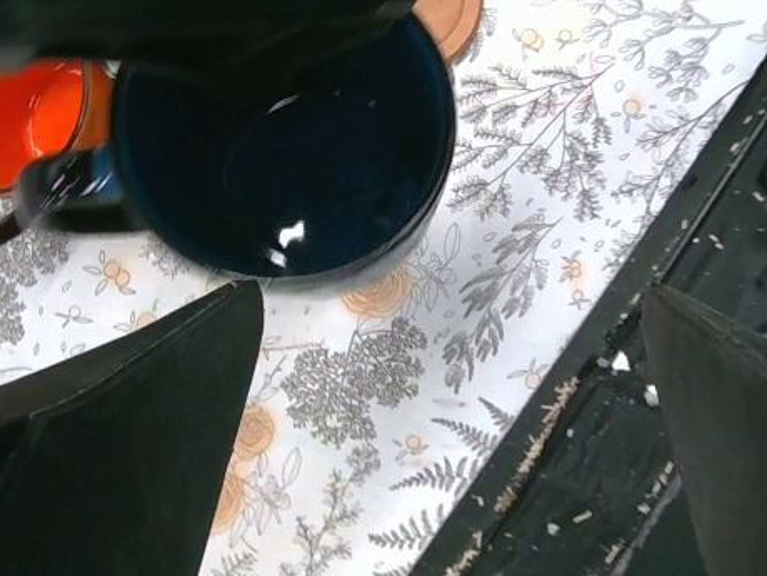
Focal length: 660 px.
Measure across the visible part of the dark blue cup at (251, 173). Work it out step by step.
Physical span ≈ 11.6 cm
Edge pixels: (19, 215), (455, 138)
Span in the image = √((455 - 19)² + (215 - 138)²) = 443 px
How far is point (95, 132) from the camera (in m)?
0.286
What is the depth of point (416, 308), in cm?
36.0
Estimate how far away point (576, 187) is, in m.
0.362
